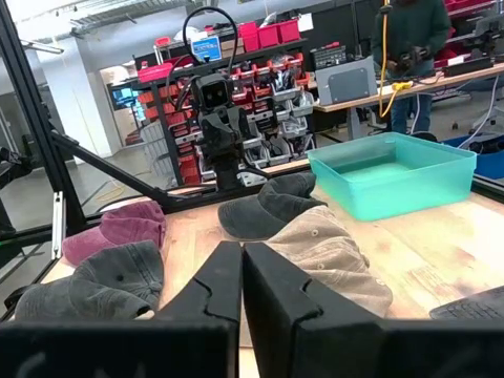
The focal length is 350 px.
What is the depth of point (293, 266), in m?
0.085
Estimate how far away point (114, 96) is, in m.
4.942
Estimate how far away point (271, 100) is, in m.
2.206
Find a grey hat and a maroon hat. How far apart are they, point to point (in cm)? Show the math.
Grey hat: pixel (51, 302), depth ≈ 44.1 cm
Maroon hat: pixel (133, 224), depth ≈ 60.9 cm
Gap across the image ≈ 11.1 cm
Depth gap = 60.9 - 44.1 = 16.8 cm
Straight-line distance = √(gap across the image² + depth gap²) = √(11.1² + 16.8²) = 20.1 cm
